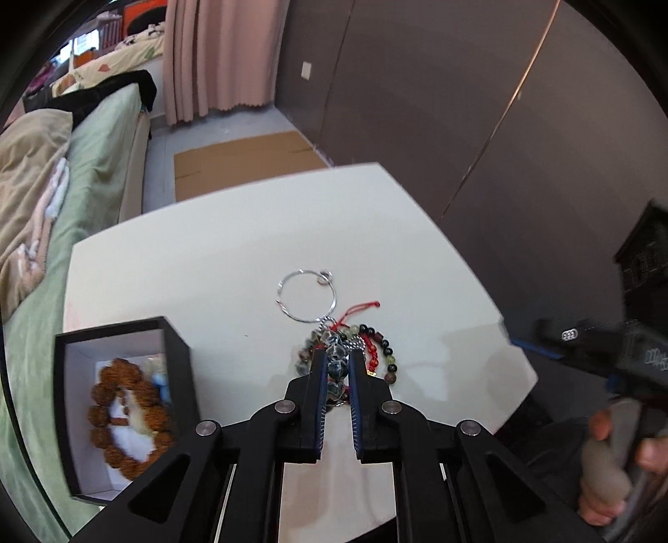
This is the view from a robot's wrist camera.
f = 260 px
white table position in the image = <234, 259>
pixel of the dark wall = <459, 104>
